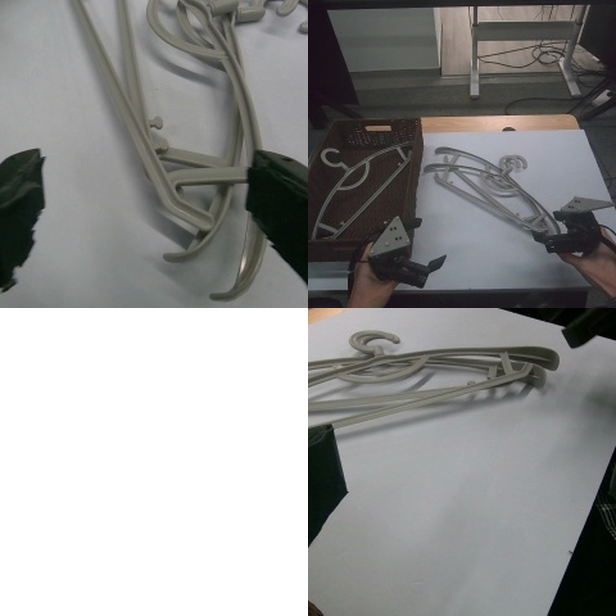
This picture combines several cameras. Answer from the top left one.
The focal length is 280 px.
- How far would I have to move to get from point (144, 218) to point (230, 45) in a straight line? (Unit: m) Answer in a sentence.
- The actual distance between point (144, 218) and point (230, 45) is close to 0.168 m.
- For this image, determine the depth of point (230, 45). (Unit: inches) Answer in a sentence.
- Point (230, 45) has a depth from the camera of 9.9 in.
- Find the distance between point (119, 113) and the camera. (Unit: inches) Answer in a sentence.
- Point (119, 113) lies at roughly 8.9 in from the camera.
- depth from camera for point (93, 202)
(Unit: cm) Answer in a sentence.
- Relative to the camera, point (93, 202) sits at a depth of 19.0 cm.
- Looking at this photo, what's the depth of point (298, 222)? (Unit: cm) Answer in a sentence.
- The camera sees point (298, 222) at a depth of 7.9 cm.
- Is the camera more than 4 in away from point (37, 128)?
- Yep.
